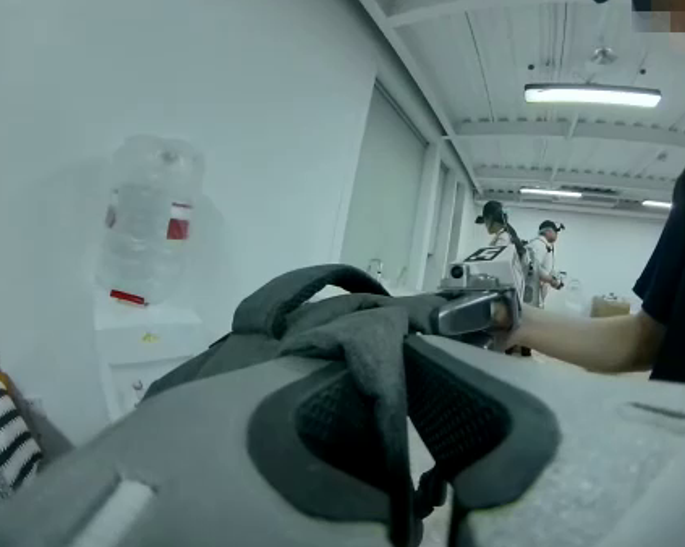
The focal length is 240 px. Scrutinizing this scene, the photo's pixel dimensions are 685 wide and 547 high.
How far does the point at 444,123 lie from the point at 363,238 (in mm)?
1815

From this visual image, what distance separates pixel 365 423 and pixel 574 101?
2.458m

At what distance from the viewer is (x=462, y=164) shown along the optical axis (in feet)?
11.782

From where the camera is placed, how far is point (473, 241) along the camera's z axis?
13.919 feet

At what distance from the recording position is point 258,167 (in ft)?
3.509

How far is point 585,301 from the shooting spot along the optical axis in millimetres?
3502

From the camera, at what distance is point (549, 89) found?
1.089 metres

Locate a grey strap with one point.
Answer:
[368,353]

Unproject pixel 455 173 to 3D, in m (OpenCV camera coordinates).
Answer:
(1.851, -1.627, 3.496)

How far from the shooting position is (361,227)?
2072mm

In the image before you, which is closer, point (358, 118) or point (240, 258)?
point (240, 258)

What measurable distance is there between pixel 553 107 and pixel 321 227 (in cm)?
280.6

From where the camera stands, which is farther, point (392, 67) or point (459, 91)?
point (459, 91)

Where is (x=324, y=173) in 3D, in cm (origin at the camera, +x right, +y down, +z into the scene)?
(-12.2, -58.7, 139.0)

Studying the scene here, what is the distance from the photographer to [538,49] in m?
1.013

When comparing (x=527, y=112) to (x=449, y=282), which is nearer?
(x=449, y=282)

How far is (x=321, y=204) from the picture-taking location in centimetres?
143.9

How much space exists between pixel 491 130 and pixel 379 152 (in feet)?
5.543
